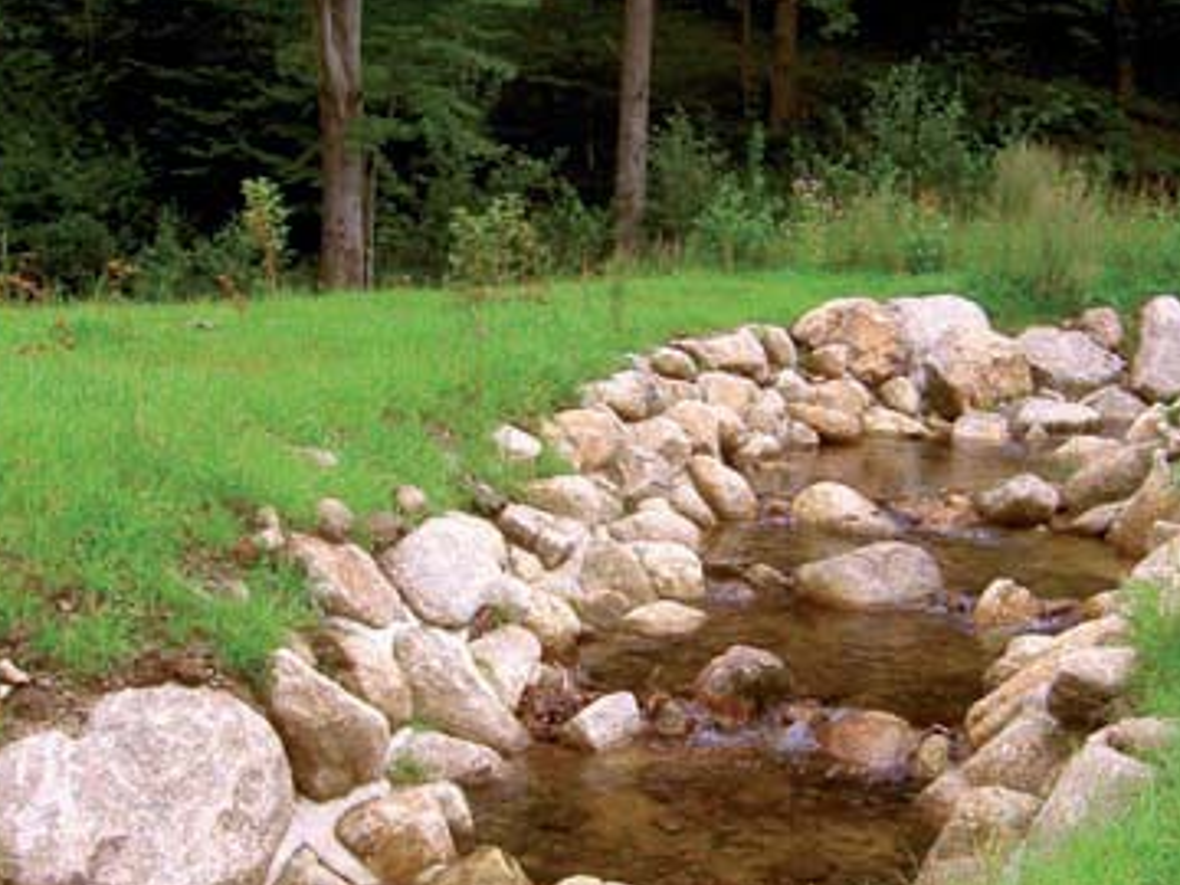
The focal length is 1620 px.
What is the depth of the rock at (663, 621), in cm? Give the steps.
Edges: (621, 619), (706, 619)
Real size ≈ 36.8 cm
Apparent size = 706 − 621 = 85 px
Distance from the camera = focal length × real size ÷ apparent size = 1620 × 36.8 ÷ 85 = 701.4 cm
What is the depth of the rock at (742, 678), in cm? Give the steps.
Edges: (694, 682), (791, 682)
Real size ≈ 36.6 cm
Apparent size = 791 − 694 = 97 px
Distance from the camera = focal length × real size ÷ apparent size = 1620 × 36.6 ÷ 97 = 611.3 cm
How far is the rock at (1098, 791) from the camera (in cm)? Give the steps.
Edges: (1034, 846), (1127, 753)
Real size ≈ 33.3 cm
Apparent size = √((1127 − 1034)² + (846 − 753)²) = 132 px
Distance from the camera = focal length × real size ÷ apparent size = 1620 × 33.3 ÷ 132 = 408.7 cm
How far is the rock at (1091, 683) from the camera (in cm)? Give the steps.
Edges: (1048, 686), (1130, 686)
Real size ≈ 26.1 cm
Apparent size = 1130 − 1048 = 82 px
Distance from the camera = focal length × real size ÷ apparent size = 1620 × 26.1 ÷ 82 = 515.6 cm
